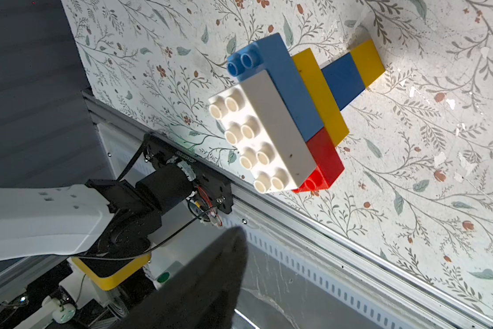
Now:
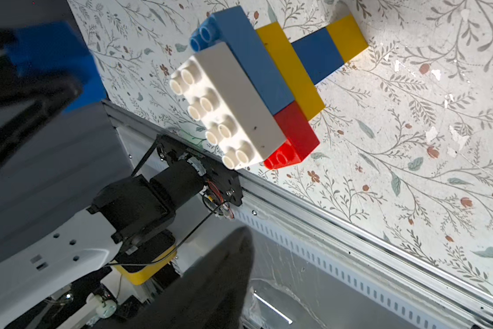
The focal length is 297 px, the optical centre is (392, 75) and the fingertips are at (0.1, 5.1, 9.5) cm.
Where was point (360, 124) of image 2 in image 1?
[368, 143]
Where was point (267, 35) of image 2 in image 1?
[302, 62]
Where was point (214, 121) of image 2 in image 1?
[250, 147]
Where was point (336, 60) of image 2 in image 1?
[359, 86]
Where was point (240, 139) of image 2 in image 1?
[276, 166]
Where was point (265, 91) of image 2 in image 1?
[299, 118]
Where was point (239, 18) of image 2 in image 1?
[277, 45]
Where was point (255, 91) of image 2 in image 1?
[291, 119]
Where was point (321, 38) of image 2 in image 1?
[346, 64]
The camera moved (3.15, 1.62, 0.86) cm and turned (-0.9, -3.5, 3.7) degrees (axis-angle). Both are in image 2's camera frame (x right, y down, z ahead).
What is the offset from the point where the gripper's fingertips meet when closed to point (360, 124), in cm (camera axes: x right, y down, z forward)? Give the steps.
In image 1: (368, 143)
Lens distortion: small
With the camera's turn undone = (368, 143) rotated by (0.9, 3.5, -3.7) degrees = (390, 139)
Shift in x = 390 - 360 = 30 px
Pixels from centre = 390 - 392 = -2 px
Depth = (focal length * move right - pixels from centre * move ahead) / shift = (297 * 3.15 - (-2) * 0.86) / 30 = (935.55 - (-1.72)) / 30 = 937.27 / 30 = 31.2 cm
Right of the camera ≈ -3.4 cm
Down from the camera ≈ 4.8 cm
From the fingertips = (right, down, depth) - fingertips = (-3.4, 4.8, 31.2) - (0.1, 5.1, 9.5) = (-3.5, -0.3, 21.7) cm
Between the fingers? no
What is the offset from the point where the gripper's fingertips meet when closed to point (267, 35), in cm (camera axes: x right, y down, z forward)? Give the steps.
In image 1: (302, 62)
Lens distortion: small
With the camera's turn undone = (302, 62) rotated by (0.9, 3.5, -3.7) degrees = (321, 63)
Shift in x = 321 - 267 = 54 px
Pixels from centre = 321 - 392 = -71 px
Depth = (focal length * move right - pixels from centre * move ahead) / shift = (297 * 3.15 - (-71) * 0.86) / 54 = (935.55 - (-61.06)) / 54 = 996.61 / 54 = 18.5 cm
Right of the camera ≈ -7.8 cm
Down from the camera ≈ -2.3 cm
From the fingertips = (right, down, depth) - fingertips = (-7.8, -2.3, 18.5) - (0.1, 5.1, 9.5) = (-7.9, -7.4, 9.0) cm
Between the fingers? no
